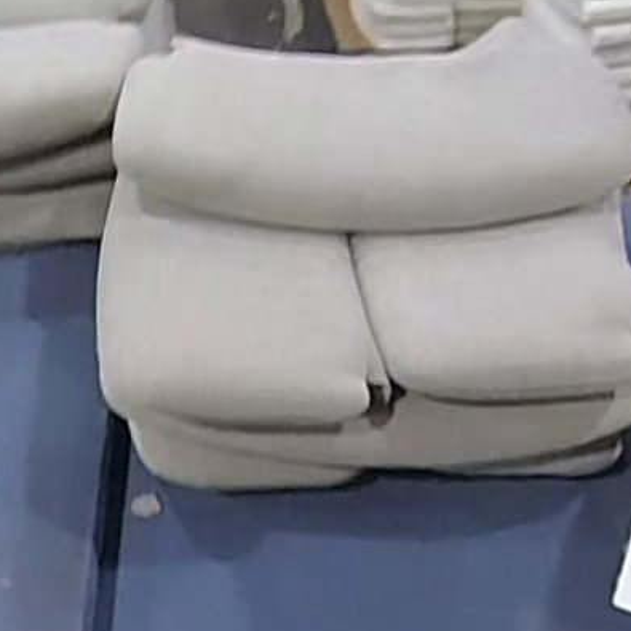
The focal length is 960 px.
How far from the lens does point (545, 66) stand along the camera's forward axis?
89.8 cm

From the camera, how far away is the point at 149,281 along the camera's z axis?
755 mm

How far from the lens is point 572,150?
2.754 feet

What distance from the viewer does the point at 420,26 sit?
268.0 cm

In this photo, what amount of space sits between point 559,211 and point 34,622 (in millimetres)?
534

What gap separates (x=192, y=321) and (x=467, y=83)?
32.8 cm

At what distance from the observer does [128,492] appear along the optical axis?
80.4 cm

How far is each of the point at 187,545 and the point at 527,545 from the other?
275 mm

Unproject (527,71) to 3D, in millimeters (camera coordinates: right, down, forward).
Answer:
(185, -213, 879)

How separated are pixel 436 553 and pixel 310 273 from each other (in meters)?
0.247

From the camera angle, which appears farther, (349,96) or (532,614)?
(349,96)

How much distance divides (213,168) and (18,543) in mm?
355

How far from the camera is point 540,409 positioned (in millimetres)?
727

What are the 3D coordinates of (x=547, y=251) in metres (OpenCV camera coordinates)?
(0.185, -0.050, 0.796)

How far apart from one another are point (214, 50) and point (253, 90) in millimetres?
76

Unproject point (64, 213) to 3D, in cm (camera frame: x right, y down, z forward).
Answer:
(-25.8, -10.4, 98.0)

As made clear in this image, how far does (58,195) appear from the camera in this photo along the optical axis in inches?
38.14

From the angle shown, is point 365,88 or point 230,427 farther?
point 365,88

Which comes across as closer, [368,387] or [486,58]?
[368,387]

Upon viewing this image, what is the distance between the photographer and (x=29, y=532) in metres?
0.730

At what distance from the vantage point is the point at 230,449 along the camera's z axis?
0.740m
